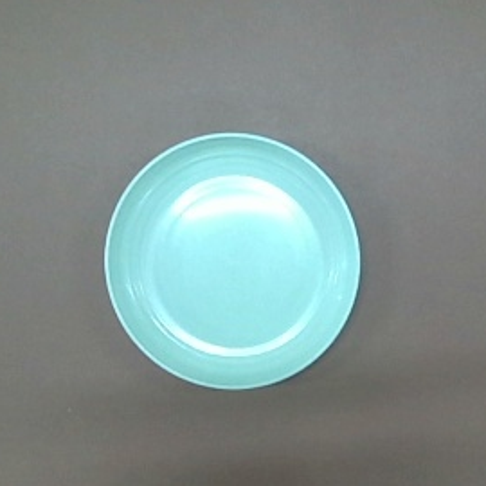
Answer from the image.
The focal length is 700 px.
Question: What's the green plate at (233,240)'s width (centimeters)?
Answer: 19.6 centimeters

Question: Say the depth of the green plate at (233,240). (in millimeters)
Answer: 553 millimeters

